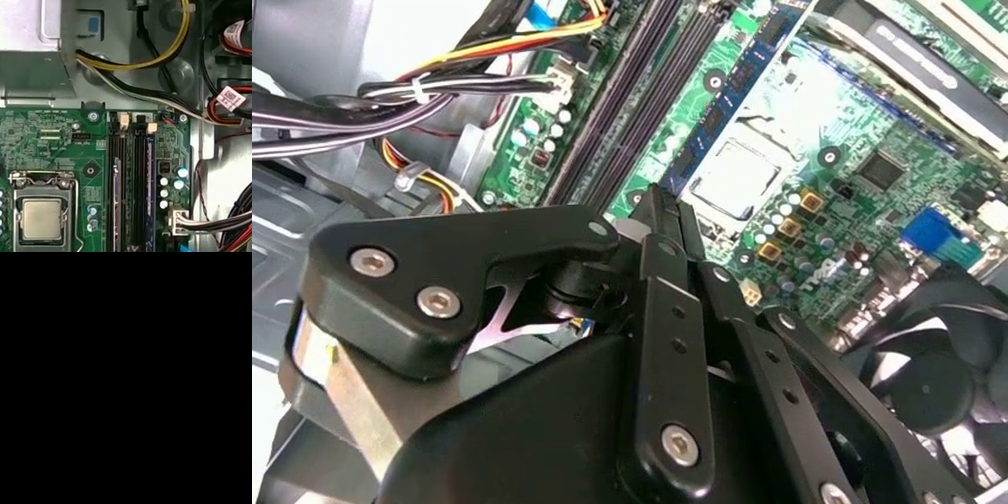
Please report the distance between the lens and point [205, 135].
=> Approximately 278mm.
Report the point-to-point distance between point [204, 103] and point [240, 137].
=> Best guess: 46mm.
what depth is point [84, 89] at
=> Estimated at 275mm.
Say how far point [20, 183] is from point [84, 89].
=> About 93mm apart.
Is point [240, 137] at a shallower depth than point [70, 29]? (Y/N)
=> N
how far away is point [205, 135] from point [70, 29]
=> Straight line: 150mm.
